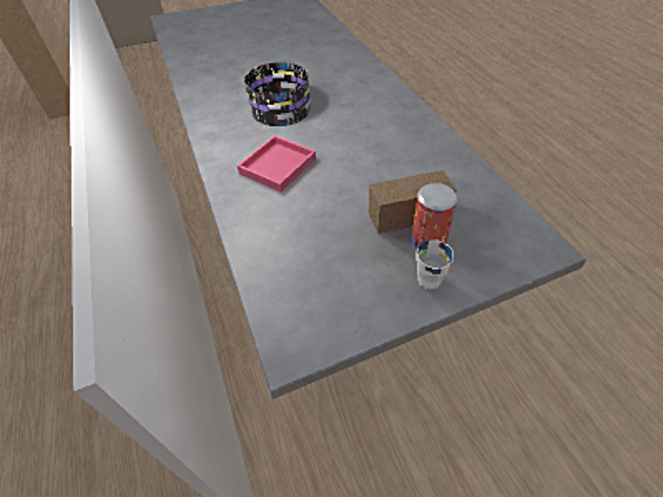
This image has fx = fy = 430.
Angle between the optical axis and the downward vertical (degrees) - 40°
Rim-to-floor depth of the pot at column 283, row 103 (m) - 0.087 m
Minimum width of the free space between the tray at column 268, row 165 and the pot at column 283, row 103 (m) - 0.067 m
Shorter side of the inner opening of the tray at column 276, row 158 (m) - 0.107 m
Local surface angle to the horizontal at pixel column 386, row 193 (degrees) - 1°
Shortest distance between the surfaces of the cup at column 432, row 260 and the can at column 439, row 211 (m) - 0.028 m
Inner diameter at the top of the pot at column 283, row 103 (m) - 0.154 m
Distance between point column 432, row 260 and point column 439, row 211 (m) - 0.091 m
